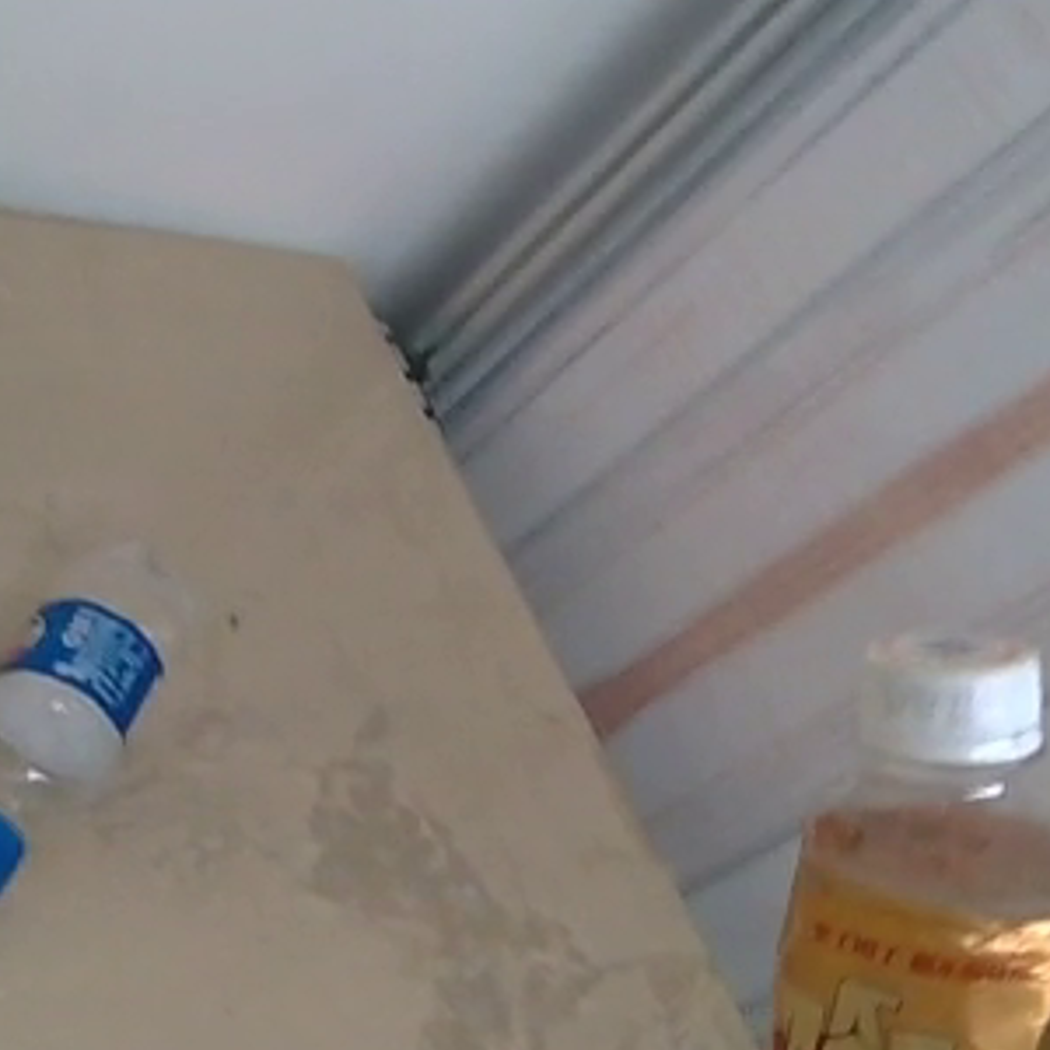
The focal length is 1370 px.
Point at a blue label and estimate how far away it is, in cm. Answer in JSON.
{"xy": [85, 645], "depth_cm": 51.4}
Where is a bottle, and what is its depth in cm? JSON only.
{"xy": [54, 715], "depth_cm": 49.5}
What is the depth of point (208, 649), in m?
0.629
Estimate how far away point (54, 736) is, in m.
0.493
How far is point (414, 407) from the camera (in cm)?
84.0
